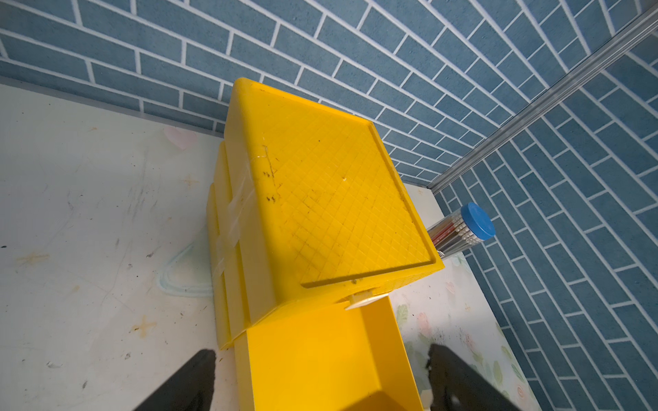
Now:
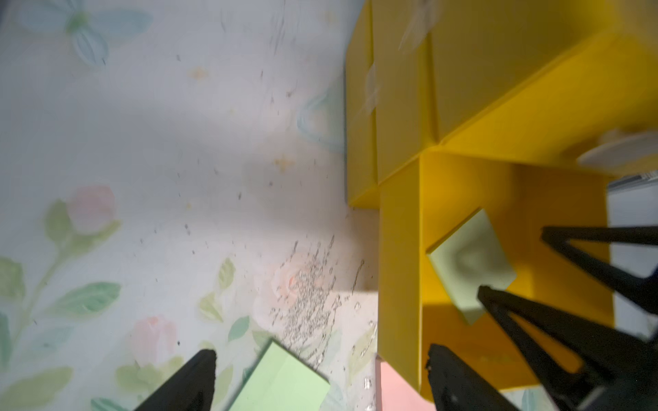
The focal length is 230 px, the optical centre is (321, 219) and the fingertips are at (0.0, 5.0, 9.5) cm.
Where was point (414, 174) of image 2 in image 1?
[243, 345]
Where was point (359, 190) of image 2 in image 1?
[223, 339]
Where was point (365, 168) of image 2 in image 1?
[224, 321]
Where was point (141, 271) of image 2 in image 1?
out of view
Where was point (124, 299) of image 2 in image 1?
out of view
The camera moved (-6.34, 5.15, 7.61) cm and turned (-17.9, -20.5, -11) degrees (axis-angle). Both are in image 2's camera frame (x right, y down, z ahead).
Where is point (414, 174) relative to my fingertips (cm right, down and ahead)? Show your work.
Match in image 1: (243, 345)
Lens distortion: small
Without the rotation = (243, 345) rotated by (17.9, 20.5, 11) degrees = (319, 251)
Parallax in x = 319 - 414 = -95 px
Pixels from centre = 319 - 321 = -2 px
Depth = (focal length × move right - pixels from centre × move ahead) / parallax = (230 × (-6.34) - (-2) × 7.61) / (-95) = (-1458.2 - (-15.22)) / (-95) = -1442.98 / (-95) = 15.2 cm
Right of the camera ≈ 6.1 cm
Down from the camera ≈ -2.8 cm
Offset = (right, down, depth) - fingertips = (6.1, -2.8, 15.2) - (0.0, 5.0, 9.5) = (6.1, -7.8, 5.7) cm
Would closing now pinch that exact spot? no
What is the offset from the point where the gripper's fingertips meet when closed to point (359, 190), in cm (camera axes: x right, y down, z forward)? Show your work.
Match in image 1: (223, 339)
Lens distortion: small
Without the rotation = (223, 339) rotated by (17.9, 20.5, 11) degrees = (304, 242)
Parallax in x = 304 - 359 = -55 px
Pixels from centre = 304 - 321 = -17 px
Depth = (focal length × move right - pixels from centre × move ahead) / parallax = (230 × (-6.34) - (-17) × 7.61) / (-55) = (-1458.2 - (-129.37)) / (-55) = -1328.83 / (-55) = 24.2 cm
Right of the camera ≈ 4.0 cm
Down from the camera ≈ -2.8 cm
Offset = (right, down, depth) - fingertips = (4.0, -2.8, 24.2) - (0.0, 5.0, 9.5) = (4.0, -7.8, 14.7) cm
Would closing now pinch that exact spot? no
